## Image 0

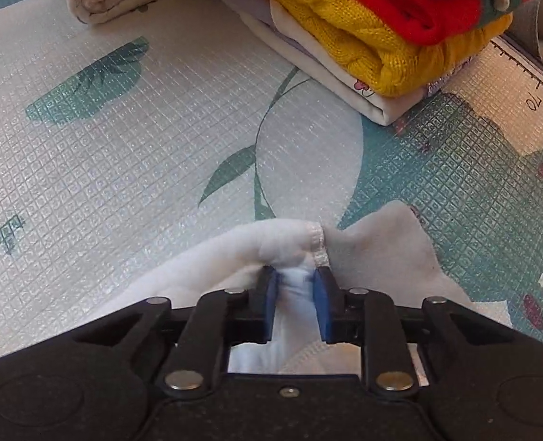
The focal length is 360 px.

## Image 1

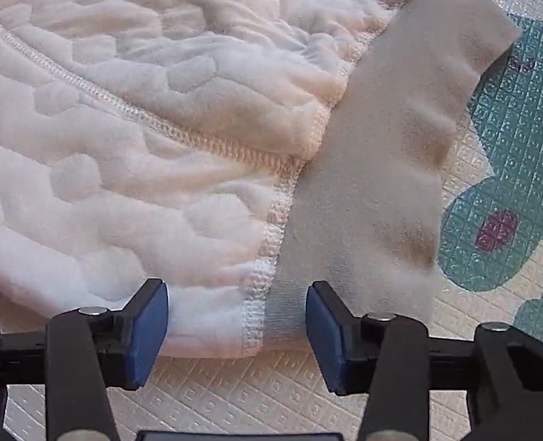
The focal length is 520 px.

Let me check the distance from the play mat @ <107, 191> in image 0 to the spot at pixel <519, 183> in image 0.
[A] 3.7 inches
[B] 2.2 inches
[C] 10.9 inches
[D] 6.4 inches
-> [C] 10.9 inches
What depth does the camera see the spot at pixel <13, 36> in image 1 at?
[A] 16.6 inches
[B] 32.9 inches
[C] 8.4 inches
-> [C] 8.4 inches
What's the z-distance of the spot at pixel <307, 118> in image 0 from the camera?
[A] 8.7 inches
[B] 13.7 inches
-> [A] 8.7 inches
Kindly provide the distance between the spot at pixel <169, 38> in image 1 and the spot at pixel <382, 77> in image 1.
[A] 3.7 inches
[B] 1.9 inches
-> [A] 3.7 inches
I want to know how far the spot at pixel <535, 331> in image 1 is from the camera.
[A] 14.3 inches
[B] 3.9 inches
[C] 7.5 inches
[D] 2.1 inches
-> [C] 7.5 inches
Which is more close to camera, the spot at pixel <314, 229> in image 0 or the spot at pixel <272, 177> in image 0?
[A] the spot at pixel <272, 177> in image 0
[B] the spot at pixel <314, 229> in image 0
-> [B] the spot at pixel <314, 229> in image 0
